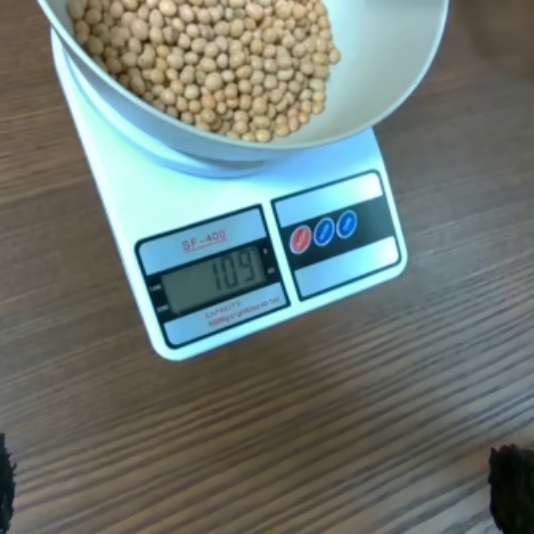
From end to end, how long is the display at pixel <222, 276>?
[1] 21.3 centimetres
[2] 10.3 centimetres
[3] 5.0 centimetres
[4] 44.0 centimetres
[3]
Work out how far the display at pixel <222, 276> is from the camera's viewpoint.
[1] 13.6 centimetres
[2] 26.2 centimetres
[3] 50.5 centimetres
[2]
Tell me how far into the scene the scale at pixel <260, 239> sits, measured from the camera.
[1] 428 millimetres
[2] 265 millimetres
[2]
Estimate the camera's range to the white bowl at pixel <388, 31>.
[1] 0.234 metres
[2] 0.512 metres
[1]
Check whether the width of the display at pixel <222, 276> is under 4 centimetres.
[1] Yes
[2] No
[1]
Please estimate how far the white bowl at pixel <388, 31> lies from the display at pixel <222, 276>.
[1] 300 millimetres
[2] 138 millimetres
[2]
